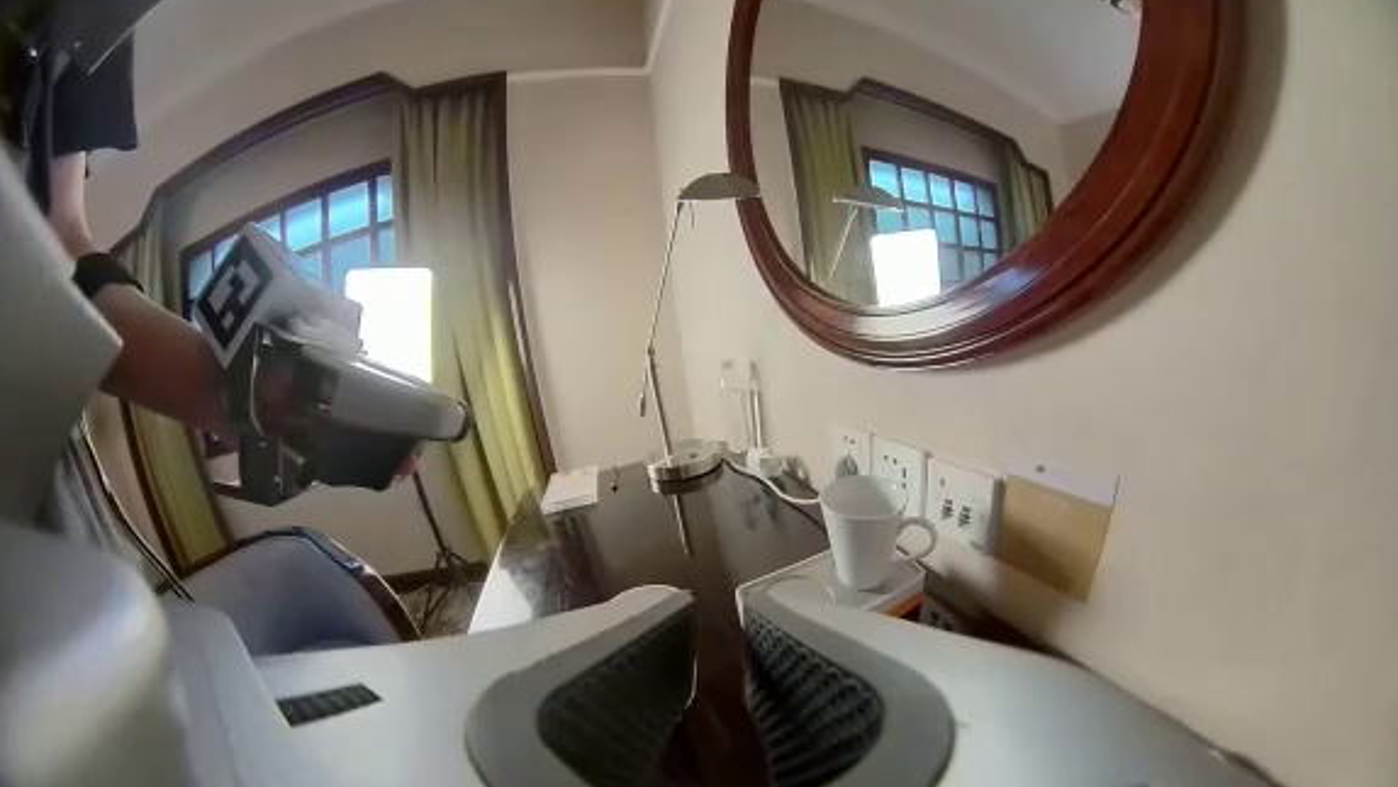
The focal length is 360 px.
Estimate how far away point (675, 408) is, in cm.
148.6
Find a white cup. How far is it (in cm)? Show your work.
Pixel: (863, 508)
Edges: (837, 481), (892, 562)
Size in the image = sqrt((892 - 837)**2 + (562 - 481)**2) = 98 px
Real size ~ 9.6 cm
Depth = focal length * real size / size in the image = 360 * 9.6 / 98 = 35.3 cm
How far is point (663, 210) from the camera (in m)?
1.34
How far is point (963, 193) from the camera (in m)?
0.27
